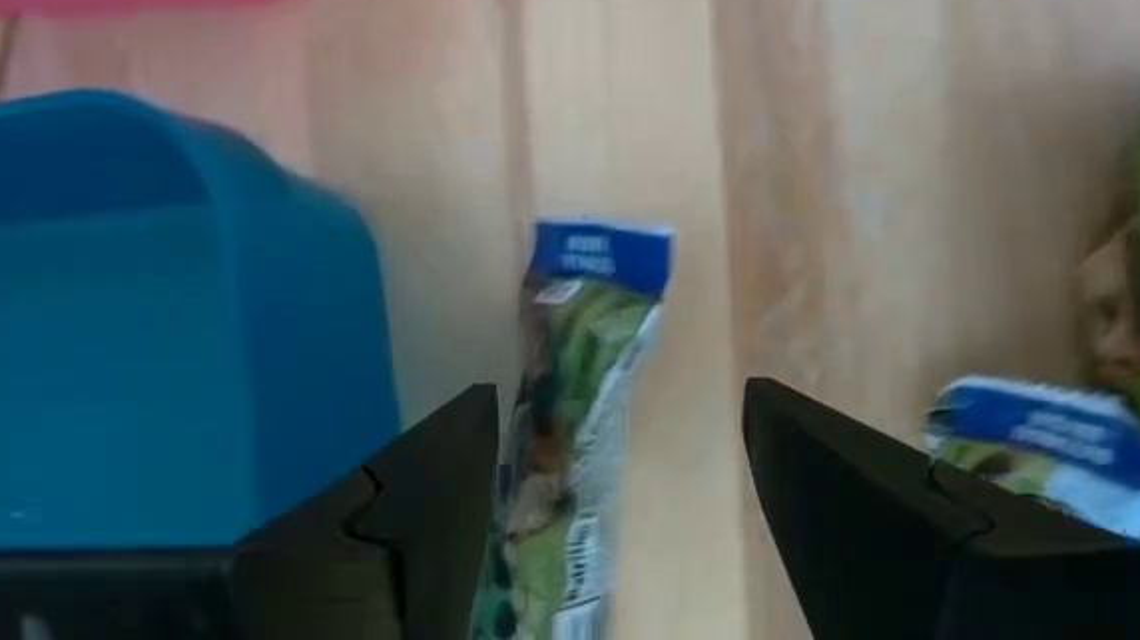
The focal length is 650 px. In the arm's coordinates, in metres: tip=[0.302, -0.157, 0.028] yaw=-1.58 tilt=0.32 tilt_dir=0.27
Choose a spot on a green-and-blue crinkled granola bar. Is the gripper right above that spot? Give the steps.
Green-and-blue crinkled granola bar: at (574, 383)
Going straight down, the gripper lands at: (617, 383)
Gap right in the image ≈ -0.008 m
Gap up in the image ≈ 0.000 m
Image right, in the arm's axes = (cos(yaw), sin(yaw)) = (cos(-1.58), sin(-1.58)) = (-0.009, -1.000)
Image up, in the arm's axes = (-sin(yaw), cos(yaw)) = (1.000, -0.009)
Move = gap right × image right + gap up × image up = -0.008 × (-0.009, -1.000) + 0.000 × (1.000, -0.009) = (0.000, 0.008) m
Goal = tip + move = (0.302, -0.157) + (0.000, 0.008) = (0.302, -0.149) m
Length of the move = √(0.000² + 0.008²) = 0.008 m
Lined up (within 0.02 m)? 0.008 < 0.02, so yes
